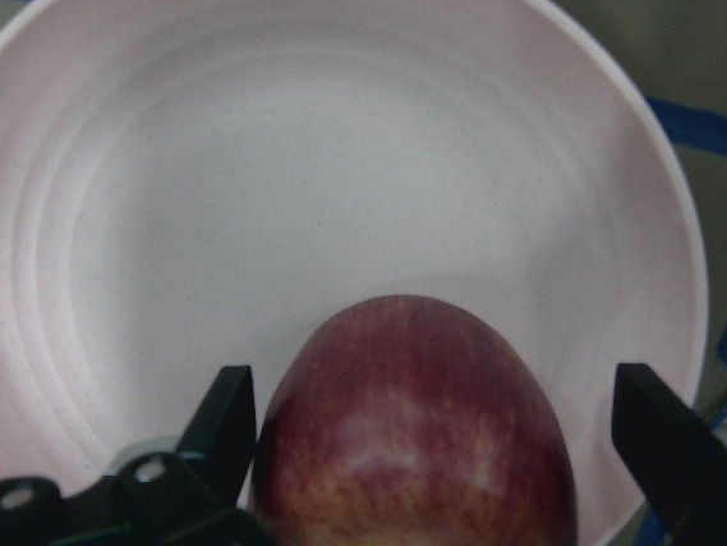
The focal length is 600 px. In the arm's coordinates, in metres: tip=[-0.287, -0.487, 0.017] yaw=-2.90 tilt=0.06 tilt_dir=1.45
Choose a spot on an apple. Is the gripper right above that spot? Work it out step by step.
Apple: at (410, 431)
Going straight down, the gripper lands at: (431, 382)
Error right in the picture ≈ -0.006 m
Error up in the picture ≈ 0.011 m (as if seen from straight overhead; perspective puts the point's pixel below the landing spot)
Picture right, in the arm's axes = (cos(yaw), sin(yaw)) = (cos(-2.90), sin(-2.90)) = (-0.971, -0.239)
Picture up, in the arm's axes = (-sin(yaw), cos(yaw)) = (0.239, -0.971)
Move = error right × picture right + error up × picture up = -0.006 × (-0.971, -0.239) + 0.011 × (0.239, -0.971) = (0.008, -0.009) m
Goal = tip + move = (-0.287, -0.487) + (0.008, -0.009) = (-0.279, -0.496) m
Distance to move = √(0.008² + (-0.009)²) = 0.012 m
Lined up (within 0.02 m)? 0.012 < 0.02, so yes
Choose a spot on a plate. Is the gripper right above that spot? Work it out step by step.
Plate: at (240, 136)
Going straight down, the gripper lands at: (431, 382)
Error right in the picture ≈ -0.050 m
Error up in the picture ≈ 0.064 m
Picture right, in the arm's axes = (cos(yaw), sin(yaw)) = (cos(-2.90), sin(-2.90)) = (-0.971, -0.239)
Picture up, in the arm's axes = (-sin(yaw), cos(yaw)) = (0.239, -0.971)
Move = error right × picture right + error up × picture up = -0.050 × (-0.971, -0.239) + 0.064 × (0.239, -0.971) = (0.064, -0.050) m
Goal = tip + move = (-0.287, -0.487) + (0.064, -0.050) = (-0.223, -0.537) m
Distance to move = √(0.064² + (-0.050)²) = 0.081 m
Lined up (within 0.02 m)? 0.081 ≥ 0.02, so no
